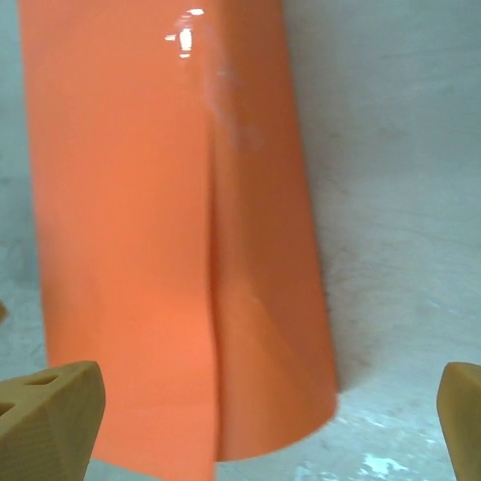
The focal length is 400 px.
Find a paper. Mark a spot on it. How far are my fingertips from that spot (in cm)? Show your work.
Where the fingertips would meet: at (271, 380), depth ≈ 9.4 cm
Paper: at (161, 200), depth ≈ 16.6 cm
Ahead = object depth − fingertip depth = 16.6 − 9.4 = 7.2 cm
Right of the fingertips ≈ -4.5 cm
Down from the fingertips ≈ -5.0 cm
Total distance = √(ahead² + right² + down²) = √(7.2² + (-4.5)² + (-5.0)²) = 9.9 cm
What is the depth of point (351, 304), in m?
0.204
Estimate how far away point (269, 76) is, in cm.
18.3
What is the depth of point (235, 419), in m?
0.144
